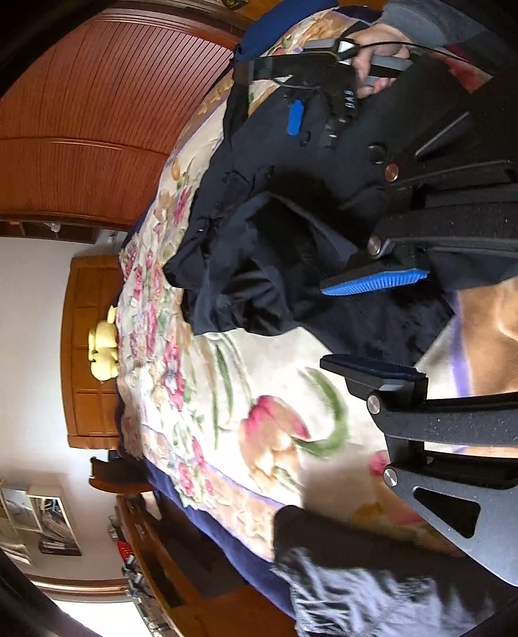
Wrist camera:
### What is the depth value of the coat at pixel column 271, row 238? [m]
0.26 metres

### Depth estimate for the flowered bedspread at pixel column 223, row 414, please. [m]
0.43 metres

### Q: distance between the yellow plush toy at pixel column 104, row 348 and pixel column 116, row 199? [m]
0.97 metres

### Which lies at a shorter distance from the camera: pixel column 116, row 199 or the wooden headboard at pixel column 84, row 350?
pixel column 116, row 199

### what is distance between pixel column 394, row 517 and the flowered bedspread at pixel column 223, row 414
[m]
0.34 metres

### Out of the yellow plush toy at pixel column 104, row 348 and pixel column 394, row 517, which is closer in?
pixel column 394, row 517

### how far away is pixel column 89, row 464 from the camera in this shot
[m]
1.30 metres

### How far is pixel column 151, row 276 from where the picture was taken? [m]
0.98 metres

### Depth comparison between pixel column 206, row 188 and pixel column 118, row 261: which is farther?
pixel column 118, row 261

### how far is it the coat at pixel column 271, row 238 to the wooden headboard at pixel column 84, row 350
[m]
1.81 metres

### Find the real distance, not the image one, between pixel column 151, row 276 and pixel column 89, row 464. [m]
1.59 metres

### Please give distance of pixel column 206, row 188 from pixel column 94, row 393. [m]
1.63 metres

